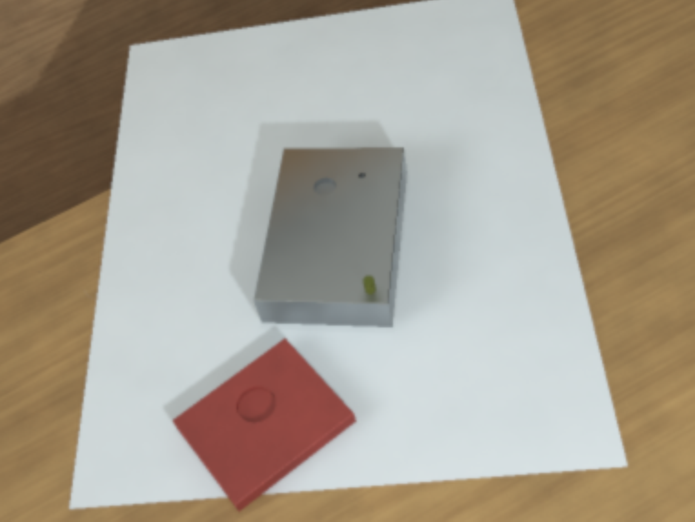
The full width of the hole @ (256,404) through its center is 0.025 m.
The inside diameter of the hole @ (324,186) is 0.016 m.
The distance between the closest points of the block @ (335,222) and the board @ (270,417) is 0.017 m.
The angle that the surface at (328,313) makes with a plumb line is 0°.
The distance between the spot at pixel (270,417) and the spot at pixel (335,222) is 0.144 m.
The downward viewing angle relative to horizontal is 54°.
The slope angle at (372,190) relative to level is 0°.
